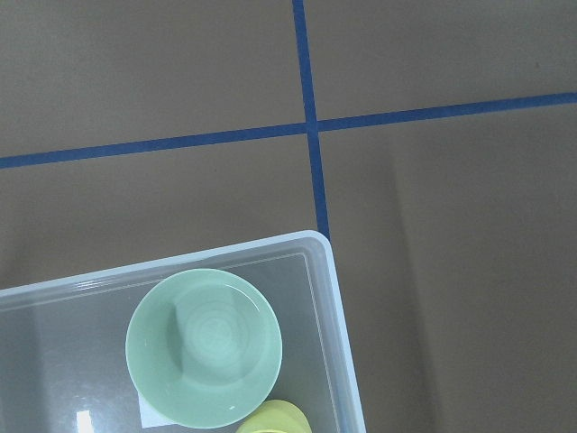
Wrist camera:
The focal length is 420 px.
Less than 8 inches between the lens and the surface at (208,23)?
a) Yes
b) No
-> b)
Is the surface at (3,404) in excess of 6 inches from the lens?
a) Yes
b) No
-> a)
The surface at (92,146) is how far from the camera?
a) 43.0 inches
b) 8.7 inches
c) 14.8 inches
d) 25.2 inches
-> c)
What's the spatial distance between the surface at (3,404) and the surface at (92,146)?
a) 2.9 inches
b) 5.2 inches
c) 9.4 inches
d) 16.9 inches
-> c)
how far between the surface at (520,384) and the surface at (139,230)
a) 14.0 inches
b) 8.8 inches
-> a)
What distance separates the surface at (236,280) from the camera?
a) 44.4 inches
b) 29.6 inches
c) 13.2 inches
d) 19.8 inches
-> c)
